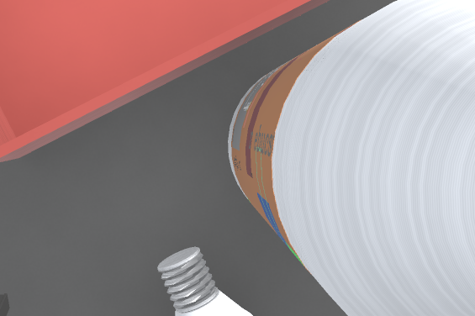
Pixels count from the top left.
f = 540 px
(1) The bottle: does the gripper go up or down in its camera picture to point straight at it?
Solution: Up
(2) How far is it from the fingertips to the spot at pixel (81, 230), in cm?
Solution: 8.6 cm
(3) Tell me the sideways distance I'd have to cover to line up with the bottle. (Unit: cm)
Solution: Right: 3.0 cm
(4) Which way should you move, and how far in each direction, so you point directly at the spot at pixel (304, 309), in cm?
Solution: Right: 4.4 cm, down: 5.9 cm
